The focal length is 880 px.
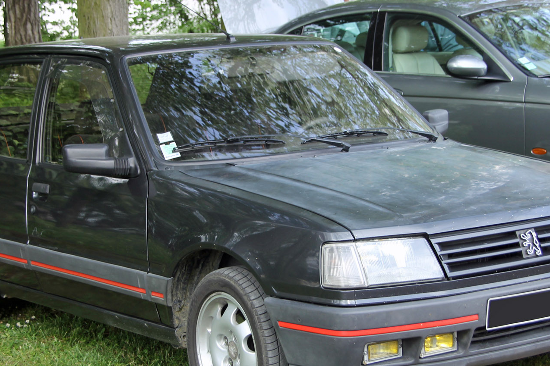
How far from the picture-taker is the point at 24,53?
5042 mm

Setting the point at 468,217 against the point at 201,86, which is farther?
the point at 201,86

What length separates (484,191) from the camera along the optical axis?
356cm

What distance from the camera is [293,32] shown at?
8.12 meters

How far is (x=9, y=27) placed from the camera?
9.23m

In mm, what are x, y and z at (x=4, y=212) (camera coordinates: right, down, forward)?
(-1481, 161, 4804)

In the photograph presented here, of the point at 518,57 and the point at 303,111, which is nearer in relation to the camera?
the point at 303,111

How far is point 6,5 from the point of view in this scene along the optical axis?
30.5 ft

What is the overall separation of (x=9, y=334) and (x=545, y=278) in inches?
128

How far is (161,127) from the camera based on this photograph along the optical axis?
4.14 meters

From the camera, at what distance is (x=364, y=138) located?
14.2ft

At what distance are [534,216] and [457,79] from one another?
12.1 feet

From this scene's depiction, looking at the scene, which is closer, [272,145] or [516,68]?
[272,145]

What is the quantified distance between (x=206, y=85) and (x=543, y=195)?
1.74m

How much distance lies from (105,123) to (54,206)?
0.53 metres

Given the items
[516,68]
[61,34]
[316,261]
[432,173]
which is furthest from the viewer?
[61,34]

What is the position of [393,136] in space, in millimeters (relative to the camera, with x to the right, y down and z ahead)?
(603, -237, 4451)

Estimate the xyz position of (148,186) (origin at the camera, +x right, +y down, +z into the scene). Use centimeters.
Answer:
(-57, 2, 395)

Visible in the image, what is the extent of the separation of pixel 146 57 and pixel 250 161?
0.89 meters

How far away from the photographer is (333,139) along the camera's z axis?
168 inches

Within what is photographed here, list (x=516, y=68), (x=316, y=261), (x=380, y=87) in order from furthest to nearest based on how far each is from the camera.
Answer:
(x=516, y=68)
(x=380, y=87)
(x=316, y=261)

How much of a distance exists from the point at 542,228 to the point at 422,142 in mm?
1151

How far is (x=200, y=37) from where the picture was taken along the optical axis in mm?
4927
